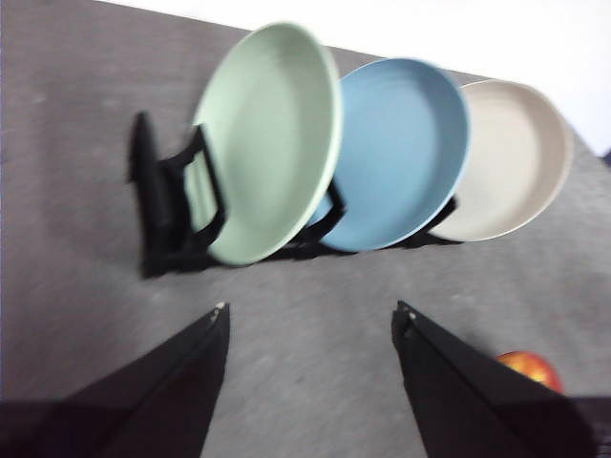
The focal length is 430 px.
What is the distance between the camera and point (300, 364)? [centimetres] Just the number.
37.8
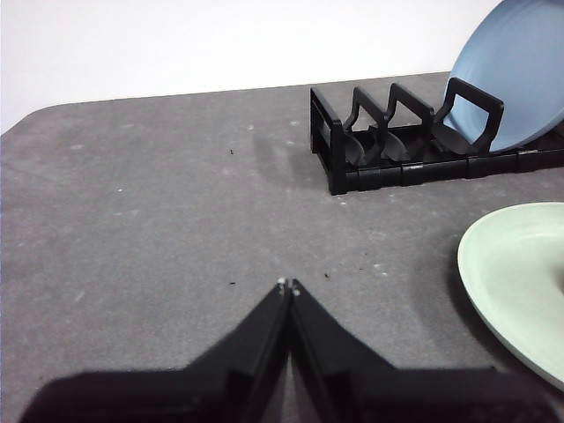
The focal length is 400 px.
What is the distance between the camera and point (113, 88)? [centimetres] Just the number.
72.1
